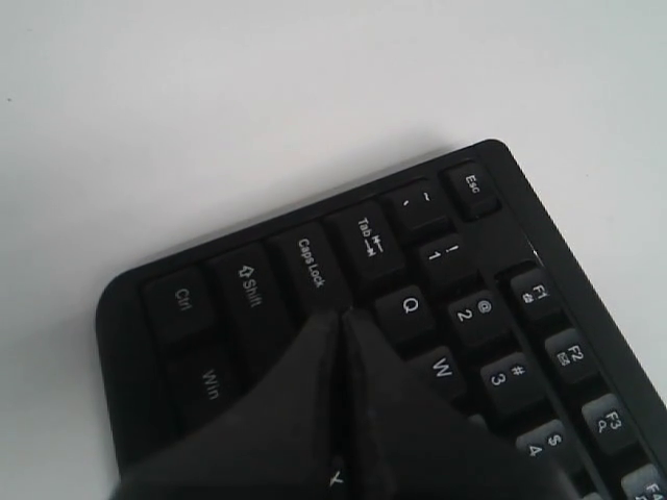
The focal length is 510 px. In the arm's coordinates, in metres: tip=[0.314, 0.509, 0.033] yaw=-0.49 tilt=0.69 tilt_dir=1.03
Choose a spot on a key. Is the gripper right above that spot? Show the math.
Key: pixel (177, 299)
Going straight down, the gripper lands at: (329, 380)
Offset right in the image: about -0.045 m
Offset up in the image: about 0.020 m
Image right, in the arm's axes = (cos(yaw), sin(yaw)) = (cos(-0.49), sin(-0.49)) = (0.882, -0.471)
Image up, in the arm's axes = (-sin(yaw), cos(yaw)) = (0.471, 0.882)
Move = offset right * image right + offset up * image up = -0.045 * (0.882, -0.471) + 0.020 * (0.471, 0.882) = (-0.030, 0.039) m
Target = tip + move = (0.314, 0.509) + (-0.030, 0.039) = (0.284, 0.548) m
Distance to move = sqrt((-0.030)^2 + 0.039^2) = 0.049 m
Lined up (within 0.02 m)? 0.049 >= 0.02, so no
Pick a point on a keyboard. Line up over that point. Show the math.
Keyboard: pixel (448, 247)
Going straight down, the gripper lands at: (329, 380)
Offset right in the image: about 0.034 m
Offset up in the image: about 0.038 m
Image right, in the arm's axes = (cos(yaw), sin(yaw)) = (cos(-0.49), sin(-0.49)) = (0.882, -0.471)
Image up, in the arm's axes = (-sin(yaw), cos(yaw)) = (0.471, 0.882)
Move = offset right * image right + offset up * image up = 0.034 * (0.882, -0.471) + 0.038 * (0.471, 0.882) = (0.048, 0.018) m
Target = tip + move = (0.314, 0.509) + (0.048, 0.018) = (0.362, 0.527) m
Distance to move = sqrt(0.048^2 + 0.018^2) = 0.051 m
Lined up already (within 0.02 m)? 0.051 >= 0.02, so no
